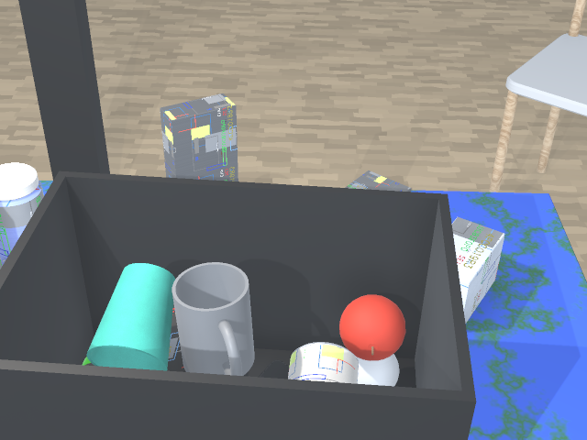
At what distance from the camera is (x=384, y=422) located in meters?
0.571

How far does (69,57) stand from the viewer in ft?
6.410

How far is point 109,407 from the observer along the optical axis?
1.920 ft

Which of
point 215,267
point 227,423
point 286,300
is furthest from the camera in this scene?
point 286,300

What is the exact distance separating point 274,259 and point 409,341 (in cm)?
18.1

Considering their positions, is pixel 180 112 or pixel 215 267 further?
pixel 180 112

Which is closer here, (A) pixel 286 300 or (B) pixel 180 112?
(A) pixel 286 300

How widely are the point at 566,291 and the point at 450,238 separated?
1.157 ft

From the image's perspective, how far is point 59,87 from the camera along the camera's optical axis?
2003 mm

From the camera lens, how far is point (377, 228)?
781mm

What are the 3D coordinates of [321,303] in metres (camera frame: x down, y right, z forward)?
(0.090, 0.030, 0.845)

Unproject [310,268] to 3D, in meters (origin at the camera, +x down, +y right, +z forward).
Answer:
(0.050, 0.018, 0.817)

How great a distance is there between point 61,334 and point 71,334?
0.028m

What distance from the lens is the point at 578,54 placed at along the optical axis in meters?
2.137

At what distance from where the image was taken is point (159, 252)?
2.693ft

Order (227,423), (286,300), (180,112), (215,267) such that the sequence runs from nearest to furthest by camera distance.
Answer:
(227,423), (215,267), (286,300), (180,112)

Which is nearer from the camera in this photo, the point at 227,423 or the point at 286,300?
the point at 227,423

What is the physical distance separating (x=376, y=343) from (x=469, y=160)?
74.26 inches

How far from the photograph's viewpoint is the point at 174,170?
40.48 inches

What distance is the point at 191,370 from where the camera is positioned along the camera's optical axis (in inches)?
28.47

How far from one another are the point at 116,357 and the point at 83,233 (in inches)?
5.85

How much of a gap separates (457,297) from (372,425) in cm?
13.2

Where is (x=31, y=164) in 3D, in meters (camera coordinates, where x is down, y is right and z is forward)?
(-0.174, -0.819, 2.495)
